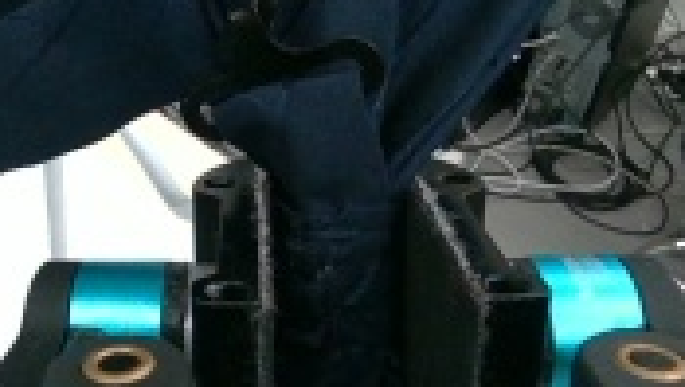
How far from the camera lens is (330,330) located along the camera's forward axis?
9.5 cm

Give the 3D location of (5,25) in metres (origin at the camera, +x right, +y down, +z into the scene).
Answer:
(-0.038, -0.019, 0.092)

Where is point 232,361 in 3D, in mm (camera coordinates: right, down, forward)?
(-10, 15, 77)

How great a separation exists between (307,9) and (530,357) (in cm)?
4.4

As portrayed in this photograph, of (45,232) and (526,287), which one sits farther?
(45,232)

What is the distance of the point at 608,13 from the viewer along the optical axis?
1.590 m

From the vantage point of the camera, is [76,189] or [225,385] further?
[76,189]

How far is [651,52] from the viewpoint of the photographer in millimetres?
1834

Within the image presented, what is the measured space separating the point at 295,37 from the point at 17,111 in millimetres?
33

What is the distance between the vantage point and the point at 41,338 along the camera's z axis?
0.250 ft

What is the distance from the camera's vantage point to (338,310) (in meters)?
0.094

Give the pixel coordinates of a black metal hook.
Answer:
(248, 25)

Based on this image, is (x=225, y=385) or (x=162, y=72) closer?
(x=225, y=385)

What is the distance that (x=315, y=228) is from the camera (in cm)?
9.2

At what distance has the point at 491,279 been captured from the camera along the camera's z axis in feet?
0.259

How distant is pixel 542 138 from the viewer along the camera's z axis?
171.6cm

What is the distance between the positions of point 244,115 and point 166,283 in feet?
0.065

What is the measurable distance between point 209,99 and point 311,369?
3.3 centimetres
